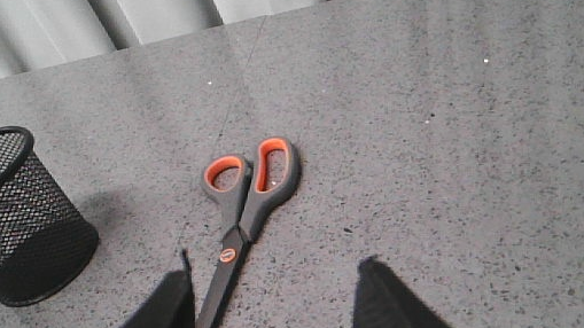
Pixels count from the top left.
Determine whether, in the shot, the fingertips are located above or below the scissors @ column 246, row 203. below
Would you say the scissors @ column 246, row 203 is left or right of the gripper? left
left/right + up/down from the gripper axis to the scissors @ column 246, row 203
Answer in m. 0.019 m left, 0.098 m down
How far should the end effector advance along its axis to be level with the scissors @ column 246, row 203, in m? 0.255 m
